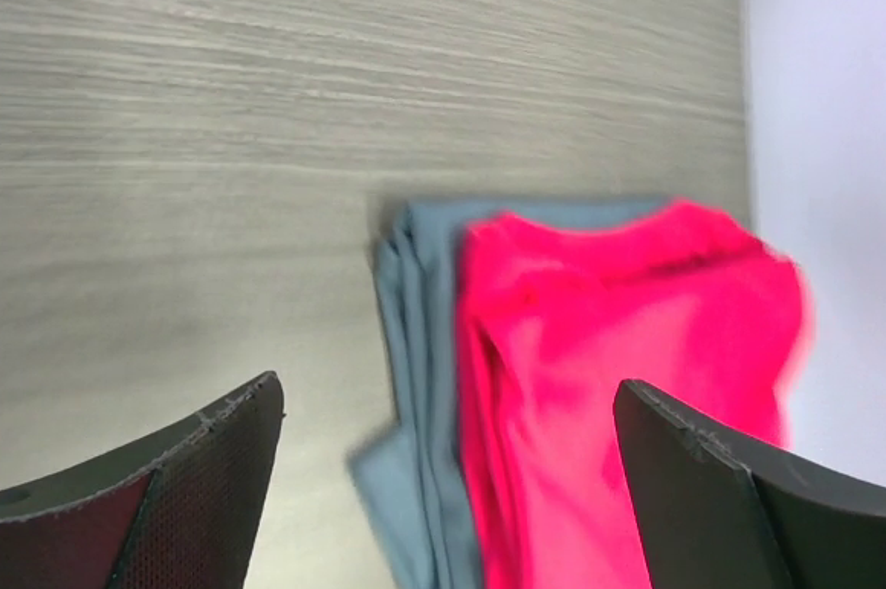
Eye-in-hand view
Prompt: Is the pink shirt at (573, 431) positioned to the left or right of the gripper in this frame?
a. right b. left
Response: a

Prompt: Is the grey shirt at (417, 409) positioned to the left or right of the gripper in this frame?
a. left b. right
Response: a

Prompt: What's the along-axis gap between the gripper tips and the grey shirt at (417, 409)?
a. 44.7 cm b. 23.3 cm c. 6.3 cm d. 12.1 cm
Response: c

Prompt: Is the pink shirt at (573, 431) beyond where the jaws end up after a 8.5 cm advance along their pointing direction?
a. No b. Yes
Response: a

